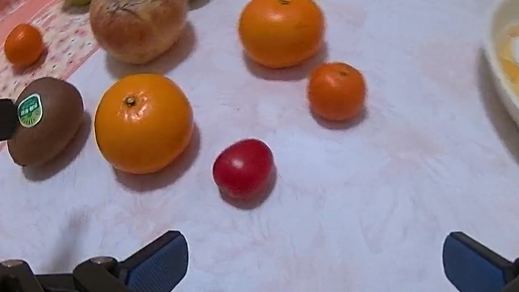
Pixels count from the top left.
Operator: After turning the picture upside down, would the brownish apple end up nearer the bottom edge than the small red tomato at (x=242, y=168)?
(1) yes
(2) no
Robot: (1)
Operator: Placing ten identical items end to end, which would make the shorter row: ten of the brownish apple or the small red tomato at (x=242, y=168)?
(1) the small red tomato
(2) the brownish apple
Robot: (1)
Operator: Someone mistakenly called the smaller of these two the bigger one. Which did they call bigger, the small red tomato at (x=242, y=168) or the brownish apple?
(1) the small red tomato
(2) the brownish apple
Robot: (1)
Operator: If the image were spun half a turn in its own plane, would the brownish apple lie to the left or right of the kiwi?
(1) right
(2) left
Robot: (2)
Operator: Imagine a barrier running down the left edge of the frame. Which would be nearer to it sideways, the brownish apple or the small red tomato at (x=242, y=168)?
(1) the small red tomato
(2) the brownish apple
Robot: (2)
Operator: Knock the small red tomato at (x=242, y=168) into the kiwi: which way does the kiwi go on camera, right or left?
(1) left
(2) right
Robot: (1)
